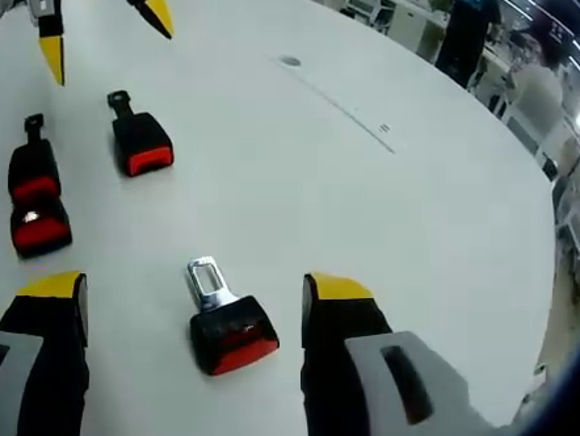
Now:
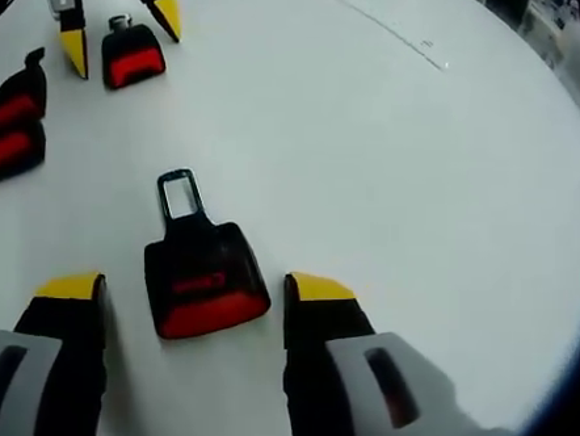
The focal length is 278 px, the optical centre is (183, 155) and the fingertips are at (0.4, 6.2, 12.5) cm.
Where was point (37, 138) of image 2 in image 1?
[63, 220]
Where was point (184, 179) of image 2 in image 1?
[208, 265]
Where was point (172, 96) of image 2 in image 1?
[181, 190]
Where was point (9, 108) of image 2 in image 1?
[29, 188]
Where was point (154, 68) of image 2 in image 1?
[164, 162]
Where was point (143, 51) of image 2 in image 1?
[159, 151]
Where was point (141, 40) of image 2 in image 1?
[149, 132]
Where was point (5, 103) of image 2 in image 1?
[24, 182]
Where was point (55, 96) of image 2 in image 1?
[66, 172]
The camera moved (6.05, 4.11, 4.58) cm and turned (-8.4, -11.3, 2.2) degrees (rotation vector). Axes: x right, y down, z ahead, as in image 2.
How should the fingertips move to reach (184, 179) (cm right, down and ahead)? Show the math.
Match in image 1: (208, 265)
Lens distortion: small
Without the rotation = (208, 265) rotated by (8.4, 11.3, -2.2) degrees = (266, 221)
Shift in x = 266 − 184 = 82 px
Pixels from centre = 266 − 183 = 83 px
Depth = (focal length × move right − pixels from centre × move ahead) / shift = (278 × 6.05 − 83 × 4.58) / 82 = (1681.9 − 380.14) / 82 = 1301.76 / 82 = 15.9 cm
Right of the camera = (x − centre x) × depth / focal length = (184 − 183) × 15.9 / 278 = 0.1 cm
Down from the camera = (y − centre y) × depth / focal length = (179 − 155) × 15.9 / 278 = 1.4 cm
Offset = (right, down, depth) − fingertips = (0.1, 1.4, 15.9) − (0.4, 6.2, 12.5) = (-0.3, -4.8, 3.4) cm
Would closing now pinch that exact spot? no
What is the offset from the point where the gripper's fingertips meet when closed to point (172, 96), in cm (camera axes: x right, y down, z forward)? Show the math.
Match in image 1: (181, 190)
Lens distortion: small
Without the rotation = (181, 190) rotated by (8.4, 11.3, -2.2) degrees = (237, 148)
Shift in x = 237 − 172 = 65 px
Pixels from centre = 237 − 183 = 54 px
Depth = (focal length × move right − pixels from centre × move ahead) / shift = (278 × 6.05 − 54 × 4.58) / 65 = (1681.9 − 247.32) / 65 = 1434.58 / 65 = 22.1 cm
Right of the camera = (x − centre x) × depth / focal length = (172 − 183) × 22.1 / 278 = -0.9 cm
Down from the camera = (y − centre y) × depth / focal length = (96 − 155) × 22.1 / 278 = -4.7 cm
Offset = (right, down, depth) − fingertips = (-0.9, -4.7, 22.1) − (0.4, 6.2, 12.5) = (-1.3, -10.9, 9.6) cm
Would closing now pinch that exact spot? no
